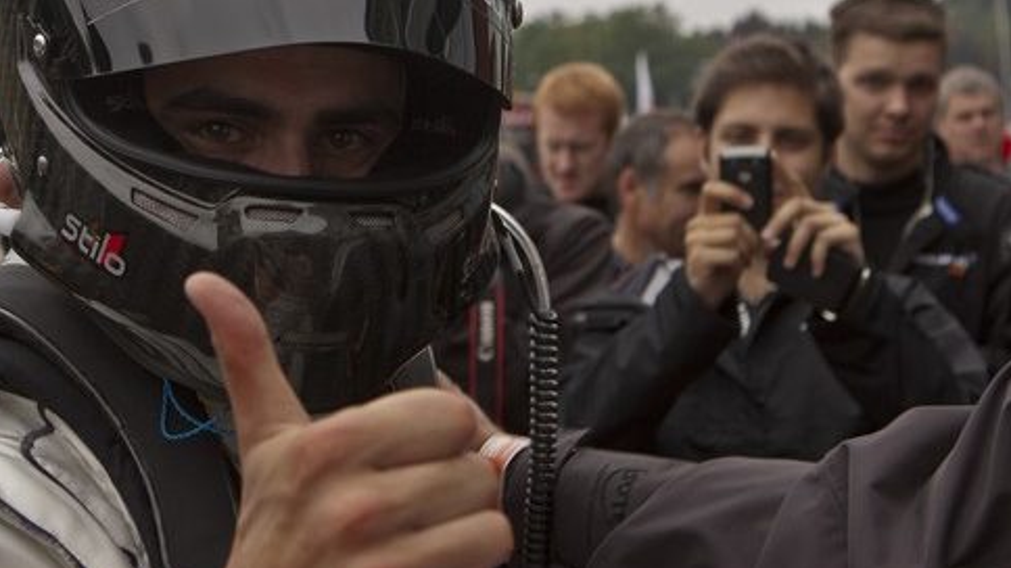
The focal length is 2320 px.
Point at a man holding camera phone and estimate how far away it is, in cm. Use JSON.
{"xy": [771, 295], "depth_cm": 324.7}
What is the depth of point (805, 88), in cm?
357.8
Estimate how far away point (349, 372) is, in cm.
210.0
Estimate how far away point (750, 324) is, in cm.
323.5
